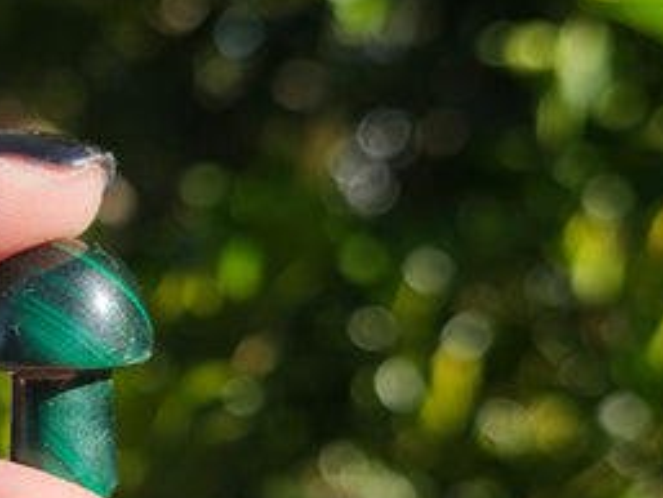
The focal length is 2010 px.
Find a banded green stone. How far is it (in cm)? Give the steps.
Pixel: (63, 352)
Edge pixels: (52, 243), (73, 478)
Apparent size = sqrt((73 - 52)^2 + (478 - 243)^2) = 236 px
True size ≈ 2.0 cm
Depth = focal length * true size / apparent size = 2010 * 2.0 / 236 = 17.0 cm
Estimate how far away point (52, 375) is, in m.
0.169
